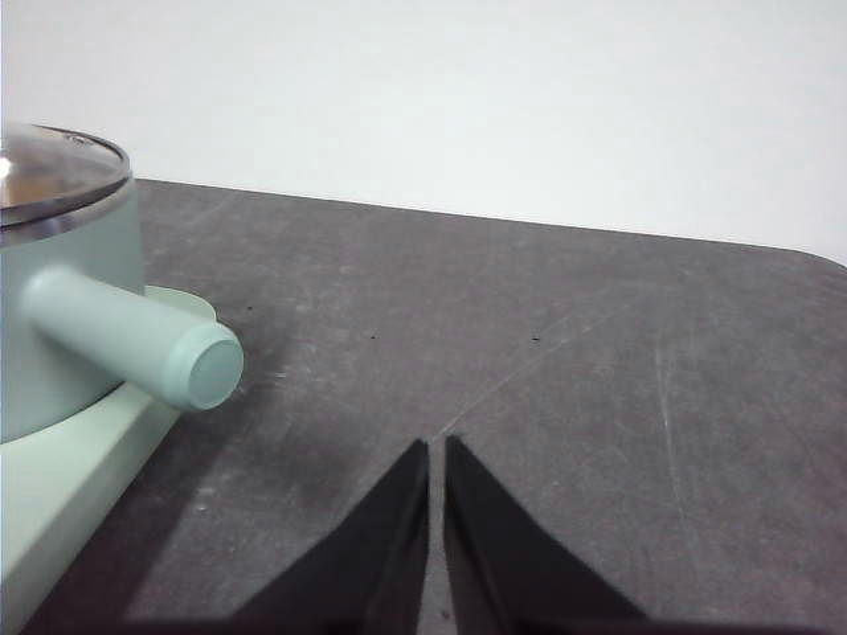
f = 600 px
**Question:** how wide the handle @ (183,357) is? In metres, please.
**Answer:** 0.029 m

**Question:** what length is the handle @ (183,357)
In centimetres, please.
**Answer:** 8.6 cm

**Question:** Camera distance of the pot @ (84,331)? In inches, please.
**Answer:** 8.4 in

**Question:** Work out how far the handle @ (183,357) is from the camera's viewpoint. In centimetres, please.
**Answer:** 19.1 cm

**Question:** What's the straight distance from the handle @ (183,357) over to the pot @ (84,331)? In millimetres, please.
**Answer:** 49 mm

